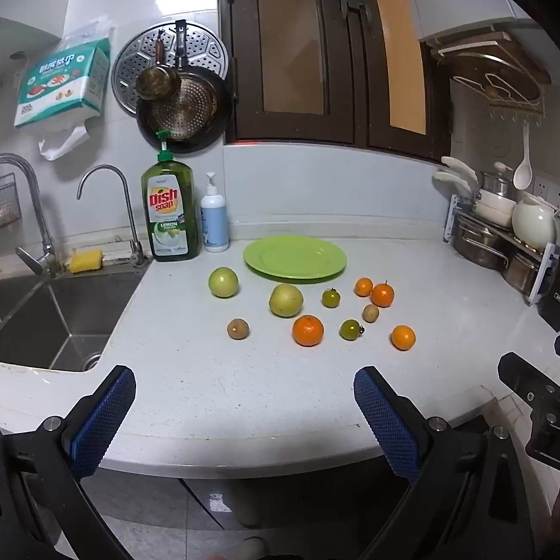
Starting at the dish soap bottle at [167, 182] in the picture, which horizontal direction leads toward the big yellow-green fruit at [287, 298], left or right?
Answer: Right.
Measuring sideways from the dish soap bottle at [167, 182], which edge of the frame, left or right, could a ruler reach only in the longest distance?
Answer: Right.
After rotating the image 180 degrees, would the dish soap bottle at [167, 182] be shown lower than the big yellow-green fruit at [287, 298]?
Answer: Yes.
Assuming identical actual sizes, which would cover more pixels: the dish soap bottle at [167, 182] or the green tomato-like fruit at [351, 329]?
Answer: The green tomato-like fruit.
